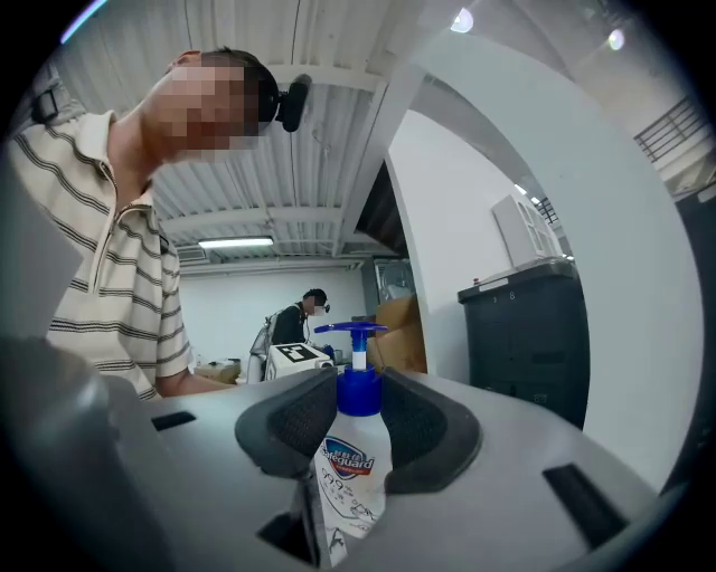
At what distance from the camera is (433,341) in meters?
0.89

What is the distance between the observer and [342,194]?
212.4 centimetres

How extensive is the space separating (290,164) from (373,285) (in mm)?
1645

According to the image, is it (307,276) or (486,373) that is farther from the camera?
(307,276)

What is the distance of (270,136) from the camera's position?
1.16 m

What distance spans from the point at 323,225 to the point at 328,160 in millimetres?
1265

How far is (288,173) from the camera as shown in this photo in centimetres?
163.3

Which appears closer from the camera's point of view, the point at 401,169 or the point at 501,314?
the point at 501,314

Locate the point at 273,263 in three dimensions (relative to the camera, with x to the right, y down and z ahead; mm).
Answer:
(-1709, -426, 3170)

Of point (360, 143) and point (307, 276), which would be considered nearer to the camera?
point (360, 143)

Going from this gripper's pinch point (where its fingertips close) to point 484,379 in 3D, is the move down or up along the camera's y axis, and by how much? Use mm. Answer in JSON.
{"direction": "down", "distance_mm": 377}

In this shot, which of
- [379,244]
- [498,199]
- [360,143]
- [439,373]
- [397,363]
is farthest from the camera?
[379,244]

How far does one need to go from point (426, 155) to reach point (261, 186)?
1885 millimetres

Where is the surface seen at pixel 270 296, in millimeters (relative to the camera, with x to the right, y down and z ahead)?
(-1830, 255, 3257)

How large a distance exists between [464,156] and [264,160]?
2.37 metres

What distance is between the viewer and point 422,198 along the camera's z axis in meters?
1.16

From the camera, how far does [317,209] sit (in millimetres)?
2270

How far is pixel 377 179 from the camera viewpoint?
1825 millimetres

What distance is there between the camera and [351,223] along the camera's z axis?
2.40m

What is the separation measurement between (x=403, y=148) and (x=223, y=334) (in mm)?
4184

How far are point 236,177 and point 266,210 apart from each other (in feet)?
1.77

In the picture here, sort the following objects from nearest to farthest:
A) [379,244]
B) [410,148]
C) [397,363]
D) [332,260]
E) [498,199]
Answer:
1. [397,363]
2. [410,148]
3. [498,199]
4. [379,244]
5. [332,260]

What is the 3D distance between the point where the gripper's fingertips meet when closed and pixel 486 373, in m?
0.83

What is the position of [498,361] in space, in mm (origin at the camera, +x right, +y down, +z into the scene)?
(581, 322, 550)

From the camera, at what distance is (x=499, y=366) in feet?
1.77

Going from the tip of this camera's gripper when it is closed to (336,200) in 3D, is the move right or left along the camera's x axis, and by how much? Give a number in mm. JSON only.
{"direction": "left", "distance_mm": 308}

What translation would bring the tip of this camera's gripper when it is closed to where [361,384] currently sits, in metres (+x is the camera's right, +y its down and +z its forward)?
(0.009, 0.011, -0.008)
